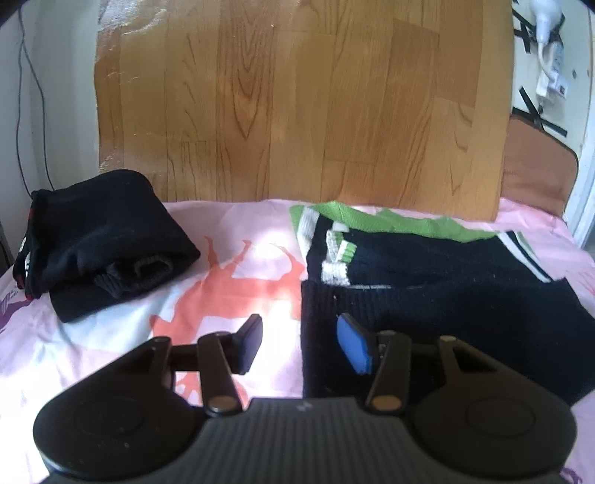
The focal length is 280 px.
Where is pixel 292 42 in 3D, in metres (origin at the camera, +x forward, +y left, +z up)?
(0.343, 0.019, 0.338)

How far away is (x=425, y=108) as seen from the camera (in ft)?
1.337

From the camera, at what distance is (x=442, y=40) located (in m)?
0.332

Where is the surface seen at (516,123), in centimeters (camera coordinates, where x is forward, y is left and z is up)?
(40.1, -44.3, 27.6)

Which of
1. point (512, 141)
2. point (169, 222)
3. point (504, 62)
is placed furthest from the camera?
point (512, 141)

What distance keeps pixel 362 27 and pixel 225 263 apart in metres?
0.418

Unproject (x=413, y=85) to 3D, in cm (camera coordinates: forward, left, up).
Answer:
(38.5, -18.8, 29.4)

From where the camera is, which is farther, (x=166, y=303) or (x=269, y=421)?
(x=166, y=303)

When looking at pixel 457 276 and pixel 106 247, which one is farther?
pixel 457 276

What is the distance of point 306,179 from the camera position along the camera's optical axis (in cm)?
47.7

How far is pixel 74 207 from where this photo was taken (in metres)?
0.236

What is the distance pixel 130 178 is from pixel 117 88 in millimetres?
232

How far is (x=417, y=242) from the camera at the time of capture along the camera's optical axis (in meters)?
0.326

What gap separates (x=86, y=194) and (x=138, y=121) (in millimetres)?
216

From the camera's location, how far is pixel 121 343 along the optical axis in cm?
18.8

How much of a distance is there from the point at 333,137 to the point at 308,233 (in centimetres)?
21.0

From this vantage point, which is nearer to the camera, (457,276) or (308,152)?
(457,276)

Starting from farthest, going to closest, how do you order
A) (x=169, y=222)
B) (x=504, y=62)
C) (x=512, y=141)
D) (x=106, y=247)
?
(x=512, y=141), (x=504, y=62), (x=169, y=222), (x=106, y=247)

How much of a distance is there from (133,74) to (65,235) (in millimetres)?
323

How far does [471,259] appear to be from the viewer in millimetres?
311

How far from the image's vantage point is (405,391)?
6.4 centimetres

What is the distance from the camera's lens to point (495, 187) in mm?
468

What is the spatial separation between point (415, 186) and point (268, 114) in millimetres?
296
